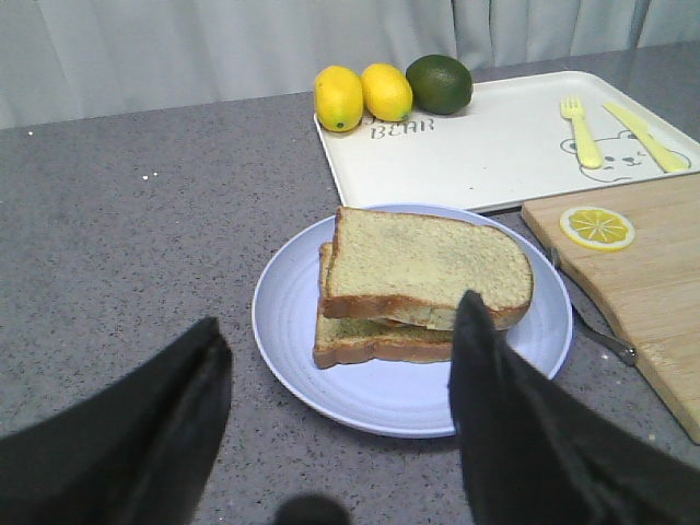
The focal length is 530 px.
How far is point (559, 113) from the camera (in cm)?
65.9
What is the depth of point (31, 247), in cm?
51.4
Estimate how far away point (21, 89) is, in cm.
68.9
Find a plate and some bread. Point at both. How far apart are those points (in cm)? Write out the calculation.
Plate: pixel (397, 399), depth ≈ 35.4 cm
Bread: pixel (401, 267), depth ≈ 36.9 cm
Offset across the image ≈ 8.6 cm
Depth offset = 36.9 - 35.4 = 1.5 cm
Straight-line distance = √(offset across the image² + depth offset²) = √(8.6² + 1.5²) = 8.7 cm
